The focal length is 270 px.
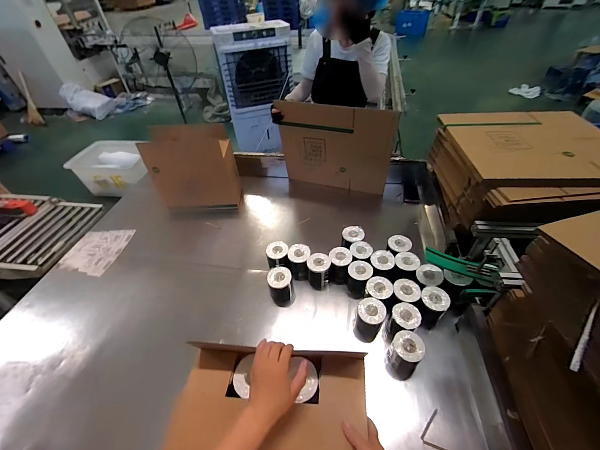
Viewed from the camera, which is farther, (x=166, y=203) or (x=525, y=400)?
(x=166, y=203)

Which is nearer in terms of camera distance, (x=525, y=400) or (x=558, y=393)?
(x=558, y=393)

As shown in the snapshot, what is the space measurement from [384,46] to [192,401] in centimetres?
136.8

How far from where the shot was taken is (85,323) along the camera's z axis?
3.537ft

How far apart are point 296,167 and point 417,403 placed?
1.15 m

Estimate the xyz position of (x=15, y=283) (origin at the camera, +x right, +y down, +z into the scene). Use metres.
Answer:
(-1.887, 0.385, 1.779)

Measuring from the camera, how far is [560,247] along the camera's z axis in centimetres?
54.1

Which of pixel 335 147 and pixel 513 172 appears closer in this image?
pixel 513 172

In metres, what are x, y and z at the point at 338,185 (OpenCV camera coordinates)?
(0.205, -0.215, 1.443)

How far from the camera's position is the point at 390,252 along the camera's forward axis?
108.8cm

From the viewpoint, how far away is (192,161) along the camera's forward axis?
1.32m

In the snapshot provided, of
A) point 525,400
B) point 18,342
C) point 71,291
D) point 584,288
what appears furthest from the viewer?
point 71,291

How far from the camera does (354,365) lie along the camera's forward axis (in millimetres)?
600

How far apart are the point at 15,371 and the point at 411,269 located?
4.860 ft

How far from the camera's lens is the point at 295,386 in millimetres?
496

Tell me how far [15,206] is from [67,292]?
1.12 m

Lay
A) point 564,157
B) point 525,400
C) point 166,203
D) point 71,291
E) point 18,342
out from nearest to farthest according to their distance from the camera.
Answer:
1. point 525,400
2. point 564,157
3. point 18,342
4. point 71,291
5. point 166,203

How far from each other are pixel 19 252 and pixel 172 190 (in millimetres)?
1183

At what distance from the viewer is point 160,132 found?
1.25 metres

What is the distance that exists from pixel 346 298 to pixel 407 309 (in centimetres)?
25.1

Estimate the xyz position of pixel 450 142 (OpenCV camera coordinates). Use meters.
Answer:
(0.590, -0.324, 1.053)

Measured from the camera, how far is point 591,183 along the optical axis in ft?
2.48

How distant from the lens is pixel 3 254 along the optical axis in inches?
64.81
